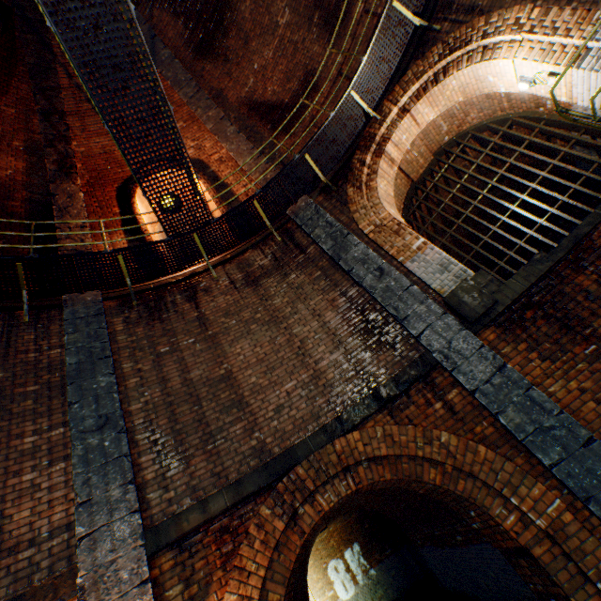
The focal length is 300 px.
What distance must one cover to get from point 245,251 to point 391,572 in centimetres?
1724

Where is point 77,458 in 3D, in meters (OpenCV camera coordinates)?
(-3.09, 2.19, 4.17)

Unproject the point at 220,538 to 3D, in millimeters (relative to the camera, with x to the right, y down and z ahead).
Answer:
(-1056, 3130, 3951)

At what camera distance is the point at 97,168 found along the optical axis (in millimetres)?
8711

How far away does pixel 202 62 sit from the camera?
9.33 metres

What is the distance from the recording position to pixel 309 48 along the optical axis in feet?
27.5

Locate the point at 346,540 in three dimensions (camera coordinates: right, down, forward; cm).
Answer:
(233, 1227, 1537)

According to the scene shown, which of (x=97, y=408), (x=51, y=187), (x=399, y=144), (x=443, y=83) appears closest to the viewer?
(x=97, y=408)

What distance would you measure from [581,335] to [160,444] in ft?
20.9

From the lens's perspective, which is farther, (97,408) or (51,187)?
(51,187)

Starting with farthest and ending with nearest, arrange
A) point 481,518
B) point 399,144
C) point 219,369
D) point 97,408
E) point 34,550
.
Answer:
point 399,144 → point 219,369 → point 97,408 → point 481,518 → point 34,550

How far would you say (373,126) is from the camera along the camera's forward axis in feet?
23.5

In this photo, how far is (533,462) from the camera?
394 centimetres

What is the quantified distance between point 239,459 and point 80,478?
2.10 meters

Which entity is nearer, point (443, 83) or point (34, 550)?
point (34, 550)

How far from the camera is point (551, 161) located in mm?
6977

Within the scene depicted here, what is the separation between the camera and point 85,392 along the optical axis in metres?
4.89

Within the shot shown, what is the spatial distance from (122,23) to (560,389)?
7991 millimetres

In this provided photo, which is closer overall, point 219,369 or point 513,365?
point 513,365

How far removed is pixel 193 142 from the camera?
9.45m

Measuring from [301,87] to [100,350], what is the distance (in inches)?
337

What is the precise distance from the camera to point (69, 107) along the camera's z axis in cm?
868

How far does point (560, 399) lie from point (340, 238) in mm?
4577
